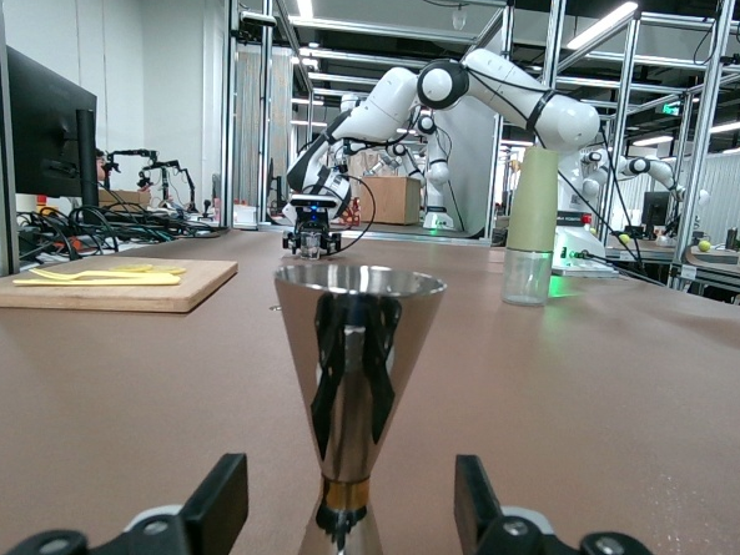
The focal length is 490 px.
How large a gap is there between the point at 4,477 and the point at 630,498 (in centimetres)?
29.7

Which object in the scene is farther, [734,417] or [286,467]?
[734,417]

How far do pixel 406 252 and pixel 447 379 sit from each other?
107.1 cm

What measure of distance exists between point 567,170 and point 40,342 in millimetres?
1090

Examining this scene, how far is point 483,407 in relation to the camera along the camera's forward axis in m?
0.333

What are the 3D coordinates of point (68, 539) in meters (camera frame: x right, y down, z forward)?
(-0.066, 0.057, 0.104)

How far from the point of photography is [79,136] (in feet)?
4.303

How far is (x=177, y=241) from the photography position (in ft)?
4.454

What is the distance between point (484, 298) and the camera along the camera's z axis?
75.9 centimetres

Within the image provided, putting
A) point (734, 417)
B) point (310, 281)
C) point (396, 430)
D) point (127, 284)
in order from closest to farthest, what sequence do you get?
point (310, 281) → point (396, 430) → point (734, 417) → point (127, 284)

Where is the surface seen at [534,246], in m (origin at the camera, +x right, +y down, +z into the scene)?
(0.245, -0.046, 0.714)

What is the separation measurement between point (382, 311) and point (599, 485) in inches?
7.86

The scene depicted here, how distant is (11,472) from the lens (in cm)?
22.5

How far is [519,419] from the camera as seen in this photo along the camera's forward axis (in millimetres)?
315

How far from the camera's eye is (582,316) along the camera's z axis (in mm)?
670

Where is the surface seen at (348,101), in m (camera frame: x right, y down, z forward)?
(-0.050, -0.423, 1.175)

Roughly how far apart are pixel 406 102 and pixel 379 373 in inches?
44.36

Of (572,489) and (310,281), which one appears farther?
(572,489)

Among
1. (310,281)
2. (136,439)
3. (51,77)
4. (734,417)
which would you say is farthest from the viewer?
(51,77)

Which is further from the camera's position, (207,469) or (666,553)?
(207,469)

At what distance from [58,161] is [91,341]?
110.5cm

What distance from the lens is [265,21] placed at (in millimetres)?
1892

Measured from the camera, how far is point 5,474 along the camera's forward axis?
0.224 metres
